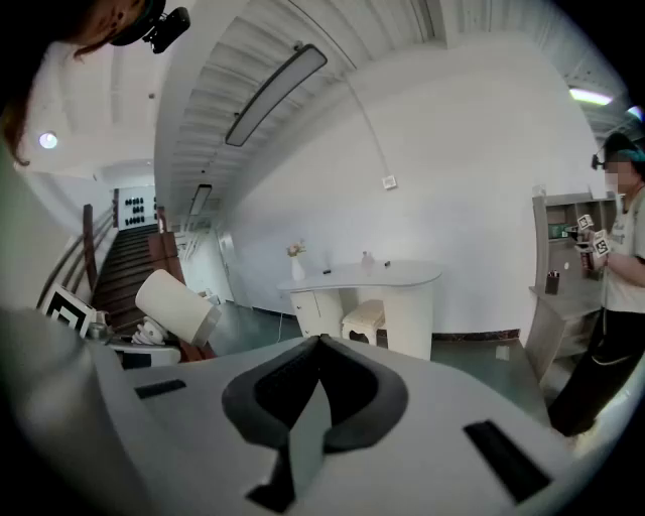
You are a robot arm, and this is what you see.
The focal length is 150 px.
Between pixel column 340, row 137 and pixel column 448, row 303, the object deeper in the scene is pixel column 340, row 137.
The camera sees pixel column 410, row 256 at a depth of 104.5 cm.
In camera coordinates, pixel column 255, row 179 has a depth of 193.0 cm.
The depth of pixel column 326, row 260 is 152.8 cm.
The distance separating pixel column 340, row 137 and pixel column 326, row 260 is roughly 116.0 cm.
